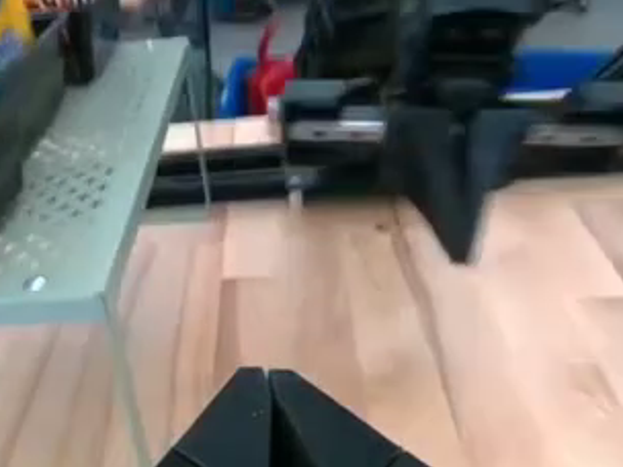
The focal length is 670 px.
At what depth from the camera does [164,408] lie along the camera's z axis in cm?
38.9

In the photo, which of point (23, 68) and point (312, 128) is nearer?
point (23, 68)

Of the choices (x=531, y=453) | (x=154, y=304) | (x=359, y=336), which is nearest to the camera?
(x=531, y=453)

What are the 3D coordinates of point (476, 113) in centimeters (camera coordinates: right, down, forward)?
(8.2, -6.1, 36.3)

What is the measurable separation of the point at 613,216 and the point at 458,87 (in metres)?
0.254

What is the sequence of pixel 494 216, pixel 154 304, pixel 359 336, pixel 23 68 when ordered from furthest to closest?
pixel 494 216, pixel 154 304, pixel 359 336, pixel 23 68

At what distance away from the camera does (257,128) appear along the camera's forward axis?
2.310 feet

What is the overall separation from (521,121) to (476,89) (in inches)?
1.22

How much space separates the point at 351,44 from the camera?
506 millimetres

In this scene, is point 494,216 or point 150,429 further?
point 494,216

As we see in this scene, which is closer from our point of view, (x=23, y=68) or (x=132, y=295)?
(x=23, y=68)

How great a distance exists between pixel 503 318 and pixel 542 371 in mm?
51

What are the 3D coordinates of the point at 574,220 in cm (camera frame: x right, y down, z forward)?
(19.9, -0.9, 54.8)

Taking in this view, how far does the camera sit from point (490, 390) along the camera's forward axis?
0.400 m

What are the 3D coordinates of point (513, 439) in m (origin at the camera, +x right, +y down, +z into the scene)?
(0.107, 0.111, 0.368)

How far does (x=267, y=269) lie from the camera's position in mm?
510

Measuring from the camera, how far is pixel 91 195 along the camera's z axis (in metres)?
0.304

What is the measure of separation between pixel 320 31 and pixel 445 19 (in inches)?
7.56

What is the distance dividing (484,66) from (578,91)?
0.154ft

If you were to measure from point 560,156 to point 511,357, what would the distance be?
0.122 metres

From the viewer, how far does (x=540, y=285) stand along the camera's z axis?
48.2cm

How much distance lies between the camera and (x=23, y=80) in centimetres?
30.8

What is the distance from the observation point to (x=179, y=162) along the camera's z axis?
623 mm
